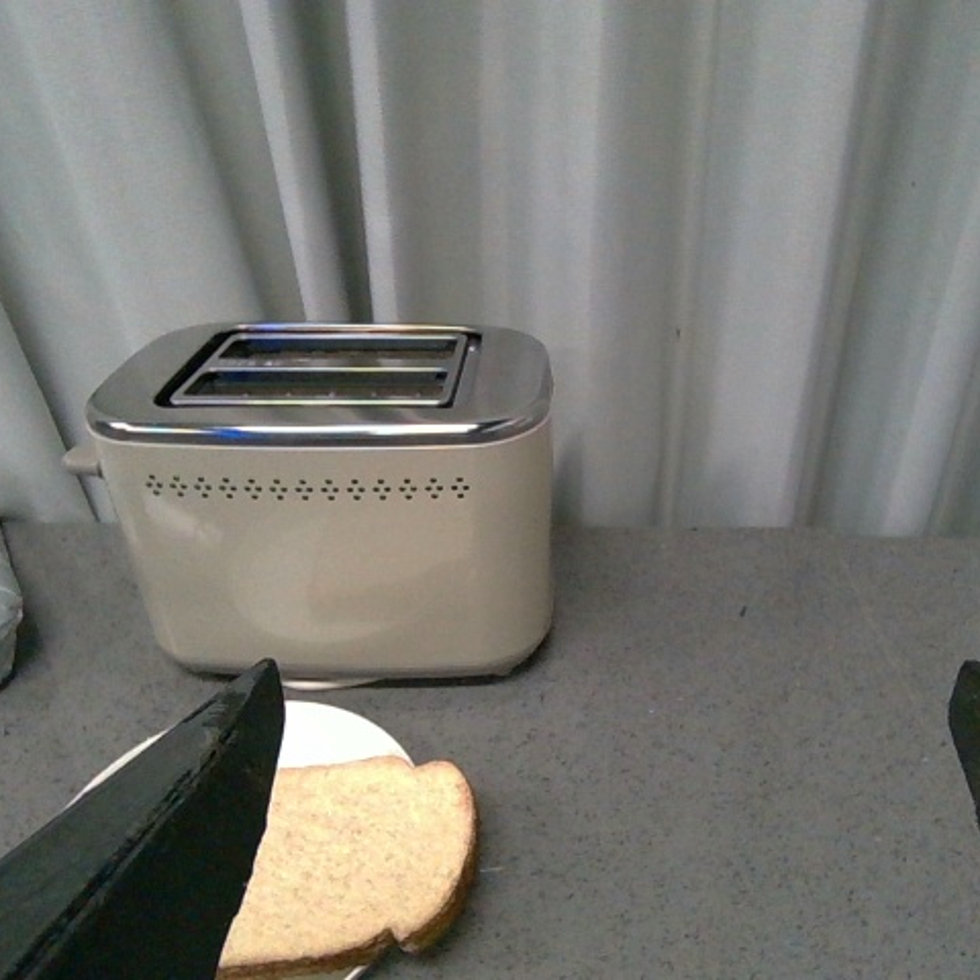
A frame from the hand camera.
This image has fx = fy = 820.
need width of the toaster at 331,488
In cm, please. About 23.8cm.
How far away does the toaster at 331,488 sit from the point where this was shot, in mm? It's roughly 421mm from the lens.
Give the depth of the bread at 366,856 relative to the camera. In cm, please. The depth is 37.1cm.
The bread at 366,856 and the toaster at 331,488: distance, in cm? Close to 17.9cm.
